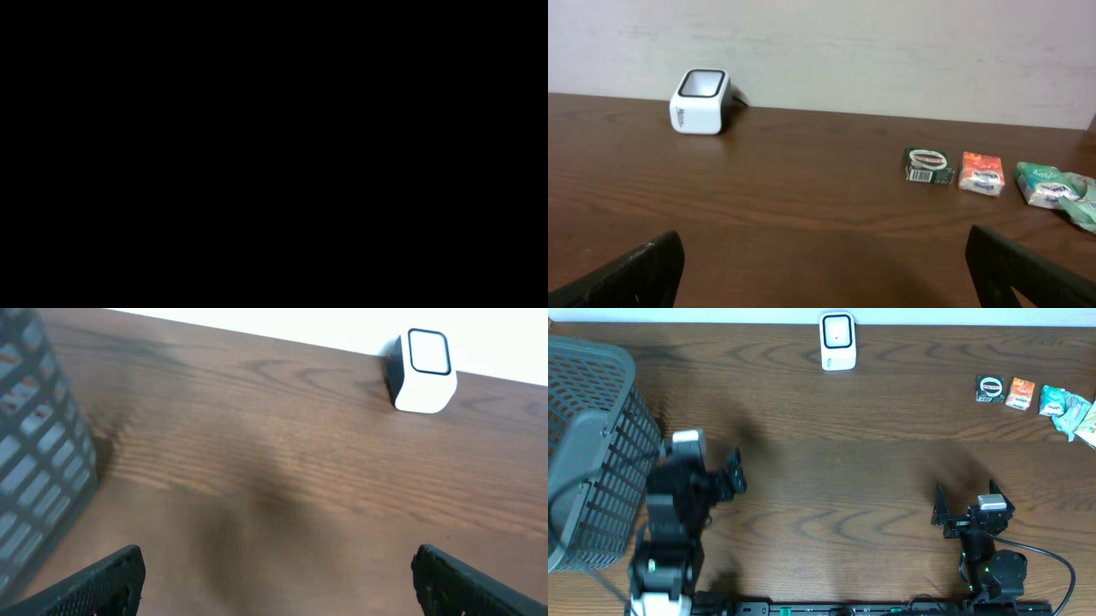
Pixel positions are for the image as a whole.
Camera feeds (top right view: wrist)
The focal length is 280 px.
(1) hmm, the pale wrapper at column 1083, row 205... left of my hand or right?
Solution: right
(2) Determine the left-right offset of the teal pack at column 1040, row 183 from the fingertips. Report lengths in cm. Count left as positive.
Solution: -29.5
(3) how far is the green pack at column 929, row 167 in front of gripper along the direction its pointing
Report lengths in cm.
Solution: 28.3
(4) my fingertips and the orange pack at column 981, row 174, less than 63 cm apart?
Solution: Yep
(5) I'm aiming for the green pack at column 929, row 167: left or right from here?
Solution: right
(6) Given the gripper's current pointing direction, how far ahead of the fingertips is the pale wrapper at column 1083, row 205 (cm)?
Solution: 21.5
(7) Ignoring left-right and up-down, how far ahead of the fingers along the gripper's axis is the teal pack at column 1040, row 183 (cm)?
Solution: 24.9
